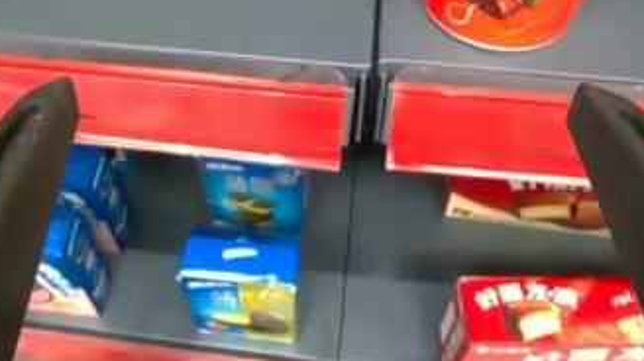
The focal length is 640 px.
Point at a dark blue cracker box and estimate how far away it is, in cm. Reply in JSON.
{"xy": [238, 267], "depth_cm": 48.2}
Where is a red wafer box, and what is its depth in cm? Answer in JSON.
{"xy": [540, 330], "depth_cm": 46.0}
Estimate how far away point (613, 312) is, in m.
0.458
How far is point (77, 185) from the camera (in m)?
0.540
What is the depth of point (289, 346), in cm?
55.3
